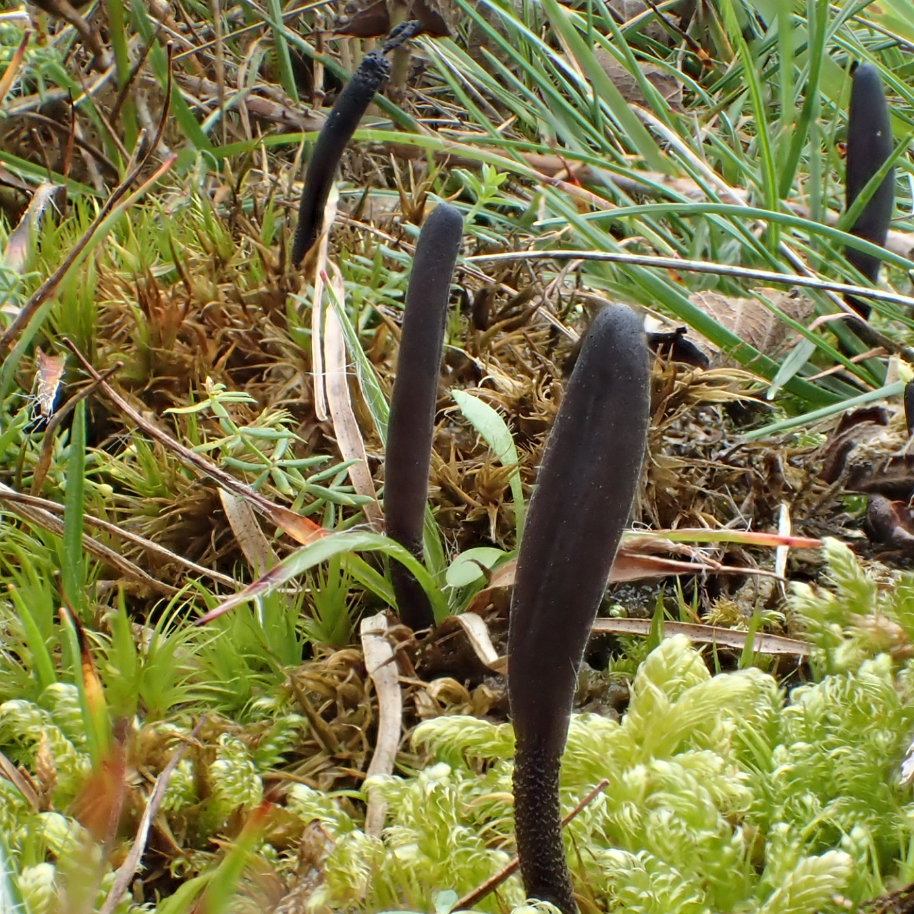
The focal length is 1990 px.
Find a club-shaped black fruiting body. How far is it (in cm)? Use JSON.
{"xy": [569, 573], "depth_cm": 16.1}
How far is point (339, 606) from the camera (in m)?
0.241
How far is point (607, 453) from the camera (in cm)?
15.8
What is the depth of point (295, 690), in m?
0.226
